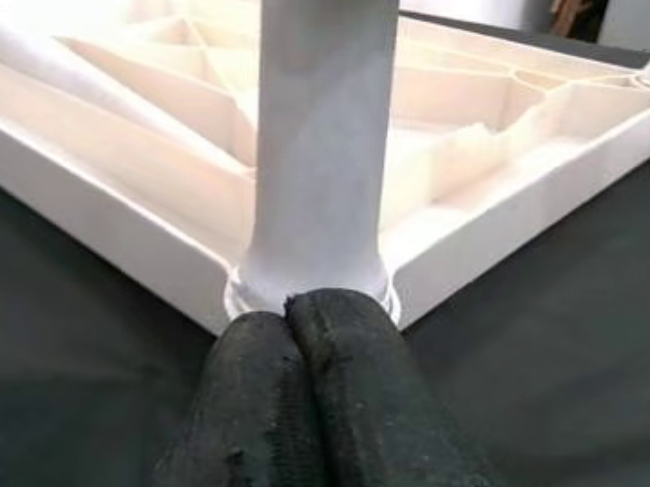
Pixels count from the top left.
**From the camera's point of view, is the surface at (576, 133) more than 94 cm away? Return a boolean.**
False

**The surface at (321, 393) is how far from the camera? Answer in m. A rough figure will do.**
It's 0.07 m away.

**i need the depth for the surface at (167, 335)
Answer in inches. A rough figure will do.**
That's 10 in.

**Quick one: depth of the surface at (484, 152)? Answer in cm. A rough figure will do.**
The camera is 38 cm from the surface at (484, 152).

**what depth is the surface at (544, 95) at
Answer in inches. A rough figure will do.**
Roughly 17 in.

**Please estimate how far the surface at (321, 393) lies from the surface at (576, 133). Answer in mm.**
Straight line: 413 mm.

